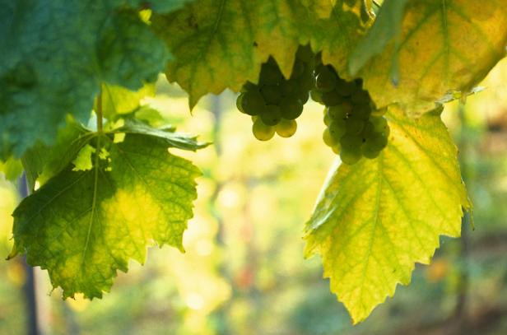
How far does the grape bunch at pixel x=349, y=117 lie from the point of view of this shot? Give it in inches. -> 25.3 in
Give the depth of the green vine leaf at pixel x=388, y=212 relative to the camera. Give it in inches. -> 27.2 in
